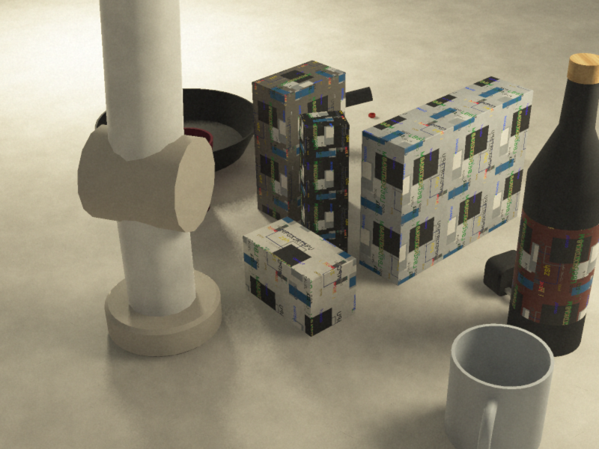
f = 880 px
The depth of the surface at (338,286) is 92 centimeters.
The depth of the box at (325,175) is 96 centimeters.
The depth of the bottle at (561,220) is 81 centimeters.
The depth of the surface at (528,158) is 126 centimeters.
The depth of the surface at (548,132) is 133 centimeters.
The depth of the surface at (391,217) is 96 centimeters.
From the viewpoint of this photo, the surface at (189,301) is 91 centimeters away.
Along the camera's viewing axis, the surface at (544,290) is 85 centimeters out.
